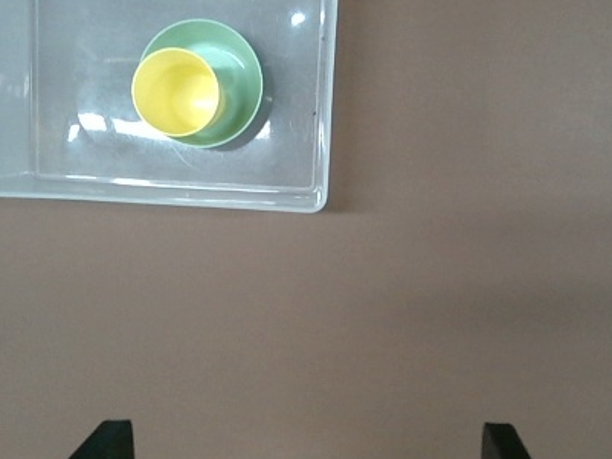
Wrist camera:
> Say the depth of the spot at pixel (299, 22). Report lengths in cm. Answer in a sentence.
The spot at pixel (299, 22) lies at roughly 60.1 cm from the camera.
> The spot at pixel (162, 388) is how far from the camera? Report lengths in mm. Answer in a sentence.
The estimated depth of the spot at pixel (162, 388) from the camera is 650 mm.
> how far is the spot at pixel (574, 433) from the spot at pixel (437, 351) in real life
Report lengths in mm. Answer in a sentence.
The segment joining the spot at pixel (437, 351) and the spot at pixel (574, 433) has a length of 182 mm.
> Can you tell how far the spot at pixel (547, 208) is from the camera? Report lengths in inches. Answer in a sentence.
Seen from the camera, the spot at pixel (547, 208) lies at a depth of 23.8 in.
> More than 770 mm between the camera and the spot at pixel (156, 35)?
no
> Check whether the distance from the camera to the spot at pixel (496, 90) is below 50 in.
yes
